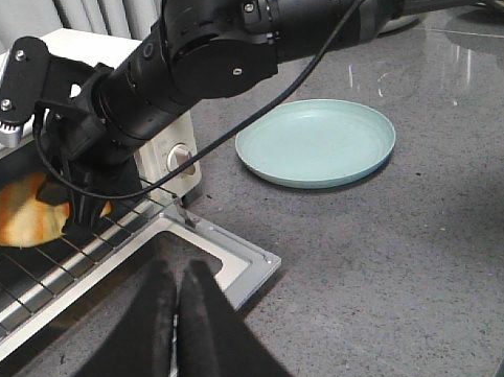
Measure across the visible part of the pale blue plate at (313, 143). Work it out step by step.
True span ≈ 19.5 cm
Edges: (235, 144), (393, 144)
Apparent span = 393 - 235 = 158 px
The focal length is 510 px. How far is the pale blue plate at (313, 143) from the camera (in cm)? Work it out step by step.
Depth = focal length * true span / apparent span = 510 * 19.5 / 158 = 62.9 cm
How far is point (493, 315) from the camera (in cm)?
43.3
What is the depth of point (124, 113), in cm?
35.3
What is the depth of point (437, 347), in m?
0.42
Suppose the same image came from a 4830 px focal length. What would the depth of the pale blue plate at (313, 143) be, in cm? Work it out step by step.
Depth = focal length * true span / apparent span = 4830 * 19.5 / 158 = 596.1 cm
